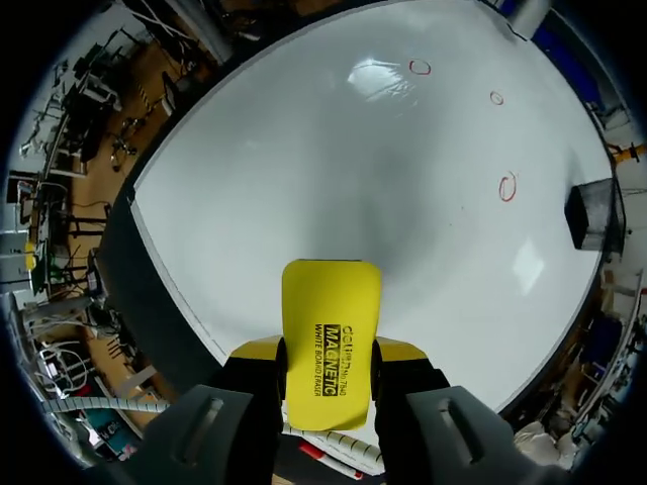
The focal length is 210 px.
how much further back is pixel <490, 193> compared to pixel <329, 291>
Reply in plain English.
Roughly 6.6 cm farther from the camera.

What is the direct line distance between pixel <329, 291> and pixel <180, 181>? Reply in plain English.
It's about 21.4 cm.

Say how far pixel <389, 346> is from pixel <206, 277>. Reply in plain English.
About 18.3 cm apart.

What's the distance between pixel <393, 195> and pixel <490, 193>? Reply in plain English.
~10.5 cm

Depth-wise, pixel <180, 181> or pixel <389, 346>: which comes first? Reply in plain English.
Closer: pixel <389, 346>

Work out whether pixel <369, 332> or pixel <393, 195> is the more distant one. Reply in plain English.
It would be pixel <393, 195>.

